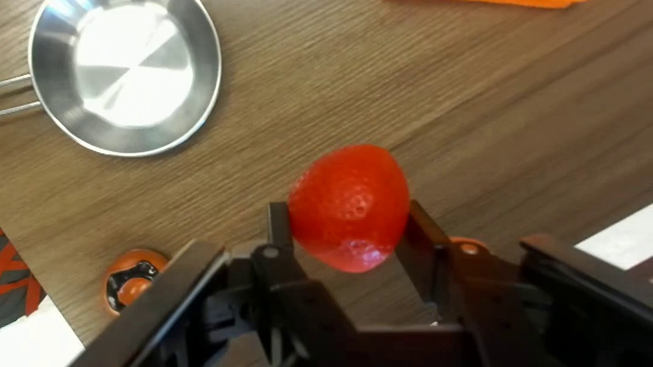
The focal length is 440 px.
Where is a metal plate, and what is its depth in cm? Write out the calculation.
Position in the image: (127, 53)
Endpoints: (29, 61), (221, 61)
Size in the image = 221 - 29 = 192 px
Real size: about 13.6 cm
Depth = focal length * real size / size in the image = 440 * 13.6 / 192 = 31.2 cm
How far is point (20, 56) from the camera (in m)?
0.34
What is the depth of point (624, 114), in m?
0.38
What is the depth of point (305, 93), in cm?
35.4
